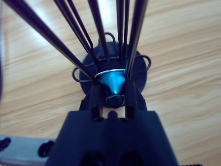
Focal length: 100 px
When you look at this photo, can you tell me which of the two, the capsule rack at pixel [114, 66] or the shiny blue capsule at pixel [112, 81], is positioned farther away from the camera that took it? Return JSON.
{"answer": "capsule rack"}
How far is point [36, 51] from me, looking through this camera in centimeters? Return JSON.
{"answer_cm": 19.0}
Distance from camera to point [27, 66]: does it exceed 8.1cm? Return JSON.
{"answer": true}
